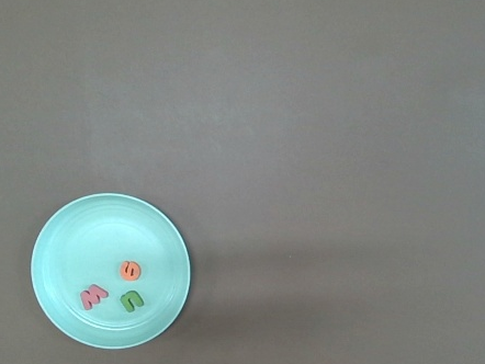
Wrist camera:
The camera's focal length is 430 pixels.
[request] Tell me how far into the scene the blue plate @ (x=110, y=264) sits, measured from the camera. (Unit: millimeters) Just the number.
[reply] 548
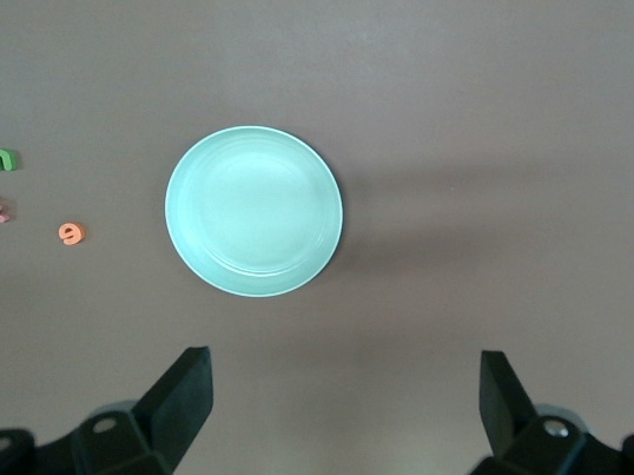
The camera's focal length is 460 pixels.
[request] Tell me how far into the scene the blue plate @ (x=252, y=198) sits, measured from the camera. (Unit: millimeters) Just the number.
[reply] 530
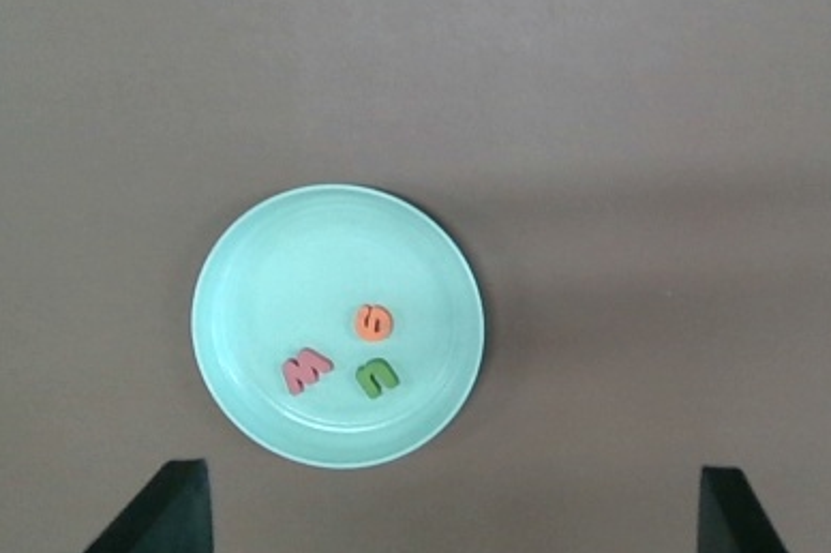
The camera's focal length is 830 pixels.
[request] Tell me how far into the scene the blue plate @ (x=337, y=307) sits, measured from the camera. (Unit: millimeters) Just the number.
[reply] 580
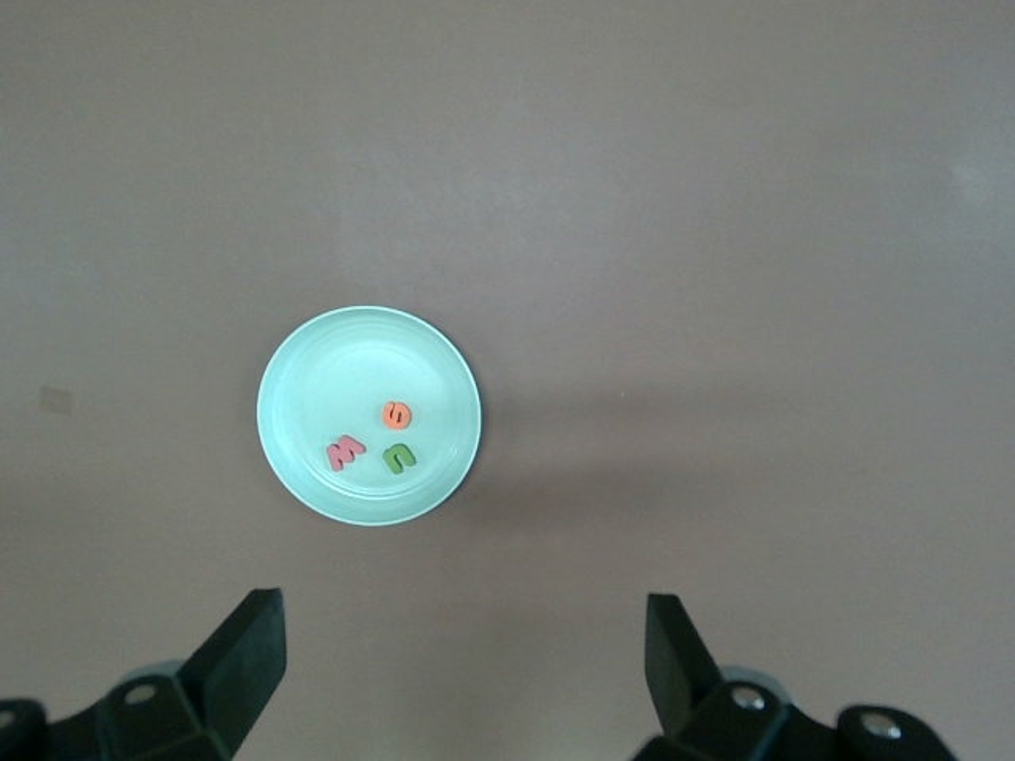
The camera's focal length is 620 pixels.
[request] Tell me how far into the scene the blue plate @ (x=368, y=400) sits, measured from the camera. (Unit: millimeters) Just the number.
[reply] 561
